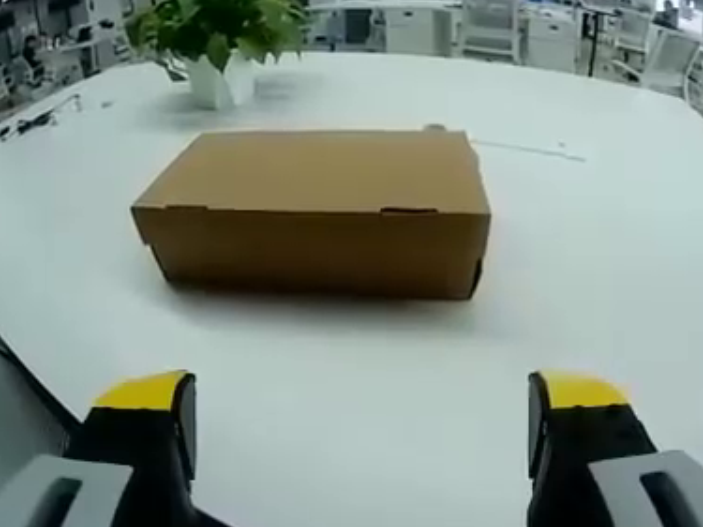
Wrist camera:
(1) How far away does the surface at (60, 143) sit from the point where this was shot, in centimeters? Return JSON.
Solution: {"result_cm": 73.0}
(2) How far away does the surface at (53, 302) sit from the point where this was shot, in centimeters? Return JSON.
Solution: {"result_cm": 34.1}
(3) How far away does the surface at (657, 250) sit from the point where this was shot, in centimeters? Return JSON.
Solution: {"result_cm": 34.8}
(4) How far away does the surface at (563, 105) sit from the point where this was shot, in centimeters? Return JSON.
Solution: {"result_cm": 69.5}
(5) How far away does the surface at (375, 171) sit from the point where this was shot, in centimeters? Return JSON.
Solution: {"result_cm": 32.5}
